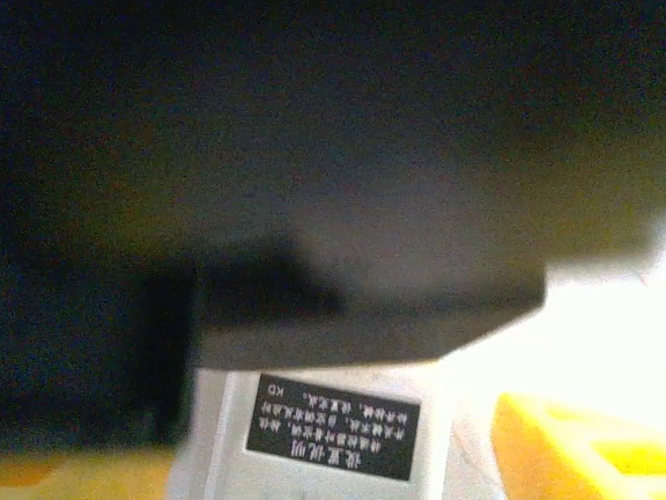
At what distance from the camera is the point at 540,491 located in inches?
3.09

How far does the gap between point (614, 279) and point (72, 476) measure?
4.93 inches

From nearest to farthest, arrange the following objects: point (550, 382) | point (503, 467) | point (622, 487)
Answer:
point (622, 487) → point (503, 467) → point (550, 382)

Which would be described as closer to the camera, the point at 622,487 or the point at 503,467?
the point at 622,487

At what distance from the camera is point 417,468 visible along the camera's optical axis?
107 millimetres

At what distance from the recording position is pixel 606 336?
118mm

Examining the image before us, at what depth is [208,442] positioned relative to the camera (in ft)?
0.37

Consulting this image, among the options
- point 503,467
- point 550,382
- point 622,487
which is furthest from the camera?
point 550,382

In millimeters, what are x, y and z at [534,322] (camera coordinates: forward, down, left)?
(119, 19, -53)

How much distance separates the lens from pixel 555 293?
120 mm

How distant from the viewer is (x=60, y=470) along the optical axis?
0.06 meters

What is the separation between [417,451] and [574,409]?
0.131ft

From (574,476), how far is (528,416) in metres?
0.01

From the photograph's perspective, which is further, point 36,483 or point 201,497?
point 201,497

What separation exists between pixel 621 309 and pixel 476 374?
41 mm

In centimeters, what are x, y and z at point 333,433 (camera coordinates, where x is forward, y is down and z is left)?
(10.6, 4.3, 0.0)

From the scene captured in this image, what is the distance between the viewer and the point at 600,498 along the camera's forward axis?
0.06 metres

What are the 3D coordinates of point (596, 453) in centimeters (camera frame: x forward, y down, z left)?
(6.5, 2.9, -3.7)

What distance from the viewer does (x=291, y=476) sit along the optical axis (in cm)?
10.7

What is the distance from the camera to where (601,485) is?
2.42 inches

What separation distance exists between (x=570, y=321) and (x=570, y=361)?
10mm

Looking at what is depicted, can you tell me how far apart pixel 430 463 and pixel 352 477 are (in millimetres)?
19

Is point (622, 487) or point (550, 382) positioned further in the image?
point (550, 382)
